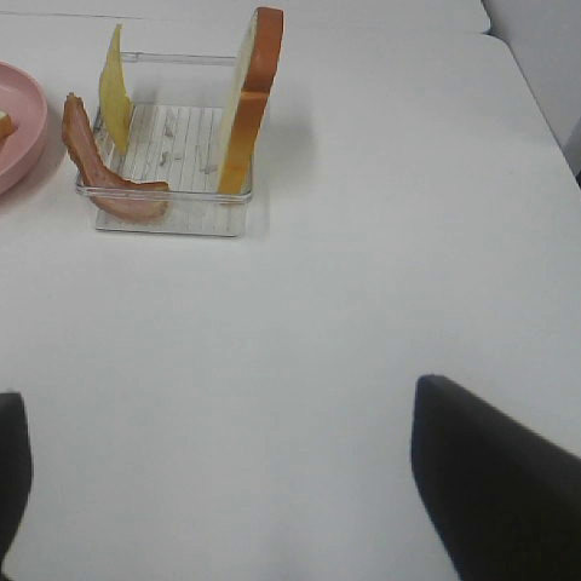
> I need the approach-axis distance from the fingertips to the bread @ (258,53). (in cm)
34.4 cm from the fingertips.
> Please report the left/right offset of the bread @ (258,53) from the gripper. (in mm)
Looks like 39 mm to the right.
